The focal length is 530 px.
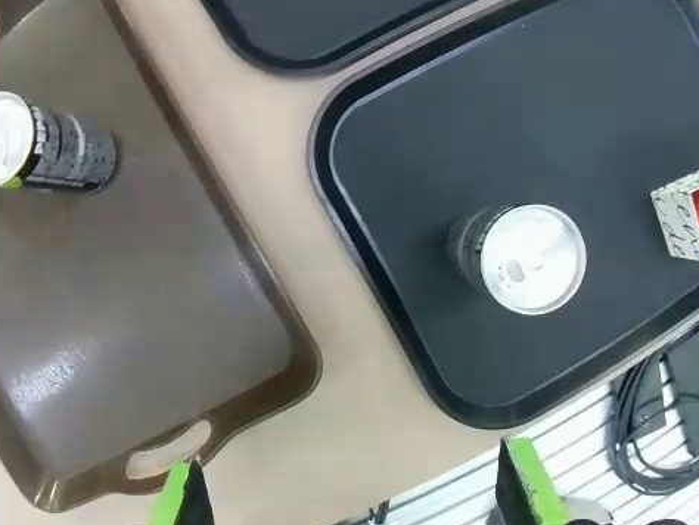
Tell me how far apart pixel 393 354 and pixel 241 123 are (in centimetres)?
19.0

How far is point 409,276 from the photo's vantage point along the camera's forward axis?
1.179 feet

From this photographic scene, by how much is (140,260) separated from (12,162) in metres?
0.136

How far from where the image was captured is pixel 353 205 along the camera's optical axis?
35.5cm

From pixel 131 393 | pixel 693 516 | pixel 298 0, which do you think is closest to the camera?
pixel 298 0

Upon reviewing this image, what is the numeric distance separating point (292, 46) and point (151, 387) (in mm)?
265

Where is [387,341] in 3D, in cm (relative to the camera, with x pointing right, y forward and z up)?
(2.6, 36.5, -5.4)

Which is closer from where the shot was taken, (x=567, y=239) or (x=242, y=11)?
(x=567, y=239)

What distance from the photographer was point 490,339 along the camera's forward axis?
364 millimetres

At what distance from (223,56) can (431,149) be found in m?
0.156

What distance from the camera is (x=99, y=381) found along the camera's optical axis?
36.9 centimetres

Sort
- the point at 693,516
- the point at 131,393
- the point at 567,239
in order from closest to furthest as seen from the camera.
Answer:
the point at 567,239, the point at 131,393, the point at 693,516

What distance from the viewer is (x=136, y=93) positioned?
347 millimetres

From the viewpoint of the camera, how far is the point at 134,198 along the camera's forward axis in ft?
1.163

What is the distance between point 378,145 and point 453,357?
0.154 meters

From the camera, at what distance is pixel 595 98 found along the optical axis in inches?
13.56

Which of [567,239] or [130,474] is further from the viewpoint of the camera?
[130,474]

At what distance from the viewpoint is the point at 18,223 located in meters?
0.358

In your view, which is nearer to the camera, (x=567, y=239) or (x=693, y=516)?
(x=567, y=239)

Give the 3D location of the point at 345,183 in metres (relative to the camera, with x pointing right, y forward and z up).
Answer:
(-0.002, 0.353, 0.052)

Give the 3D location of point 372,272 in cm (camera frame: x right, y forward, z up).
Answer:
(1.5, 35.4, -0.6)

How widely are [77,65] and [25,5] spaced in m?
0.081

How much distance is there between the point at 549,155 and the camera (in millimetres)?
350
